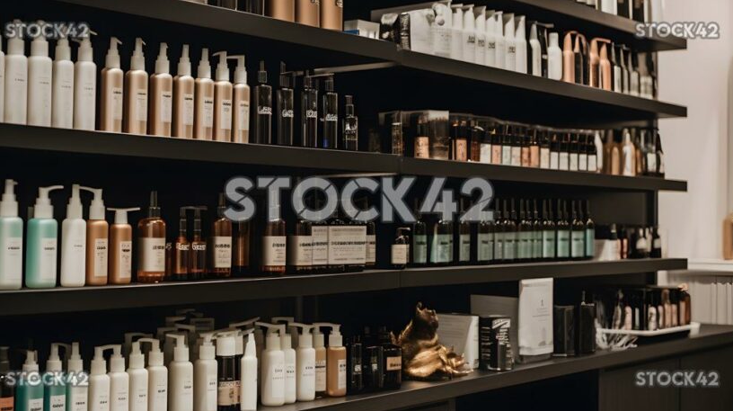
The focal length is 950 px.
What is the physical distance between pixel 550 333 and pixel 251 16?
1757mm

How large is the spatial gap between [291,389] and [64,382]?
0.66m

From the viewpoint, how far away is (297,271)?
2644mm

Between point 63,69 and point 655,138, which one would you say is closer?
point 63,69

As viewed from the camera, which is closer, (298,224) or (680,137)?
(298,224)

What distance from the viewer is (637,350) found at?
3.83 meters

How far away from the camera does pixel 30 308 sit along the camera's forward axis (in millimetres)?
2003

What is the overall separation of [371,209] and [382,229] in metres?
0.10

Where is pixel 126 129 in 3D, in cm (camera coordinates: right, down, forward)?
(-57, -18, 225)

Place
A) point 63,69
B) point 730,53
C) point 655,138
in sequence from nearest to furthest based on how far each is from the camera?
point 63,69 < point 655,138 < point 730,53

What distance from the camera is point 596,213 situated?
4.40 metres

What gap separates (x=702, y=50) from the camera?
17.2 ft

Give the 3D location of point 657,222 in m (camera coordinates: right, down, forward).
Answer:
(1.48, 0.09, 4.82)

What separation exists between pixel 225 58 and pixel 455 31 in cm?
102

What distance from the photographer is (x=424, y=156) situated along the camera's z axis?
3.10 m

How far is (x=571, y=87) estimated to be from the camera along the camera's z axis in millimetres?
3686

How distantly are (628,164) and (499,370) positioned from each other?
4.47 ft

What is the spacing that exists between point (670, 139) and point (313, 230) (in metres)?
2.97

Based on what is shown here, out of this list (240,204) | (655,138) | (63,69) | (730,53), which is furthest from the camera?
(730,53)

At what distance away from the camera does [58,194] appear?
2.48m

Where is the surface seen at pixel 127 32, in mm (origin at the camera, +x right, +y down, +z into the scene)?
(-620, -447, 2445)

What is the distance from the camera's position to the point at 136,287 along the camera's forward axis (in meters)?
2.20

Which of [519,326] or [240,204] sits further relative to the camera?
[519,326]
